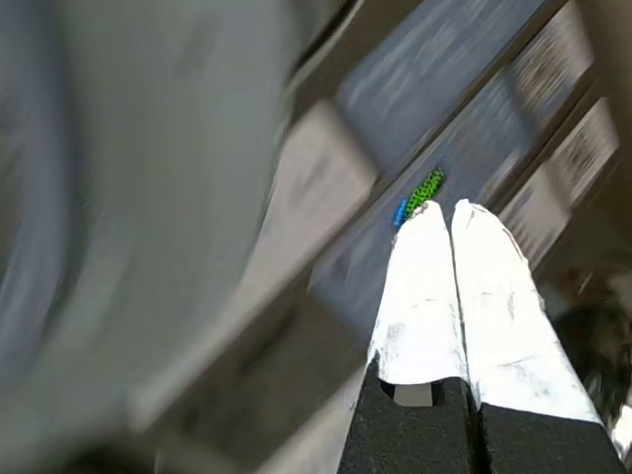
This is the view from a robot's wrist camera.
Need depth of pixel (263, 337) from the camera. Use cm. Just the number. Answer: 55.5
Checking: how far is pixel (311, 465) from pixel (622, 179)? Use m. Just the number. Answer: 0.576
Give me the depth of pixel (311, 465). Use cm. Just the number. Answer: 64.2
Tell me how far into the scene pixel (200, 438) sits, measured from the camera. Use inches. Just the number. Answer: 22.2
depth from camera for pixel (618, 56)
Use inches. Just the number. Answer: 27.3
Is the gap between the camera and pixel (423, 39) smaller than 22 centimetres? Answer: no
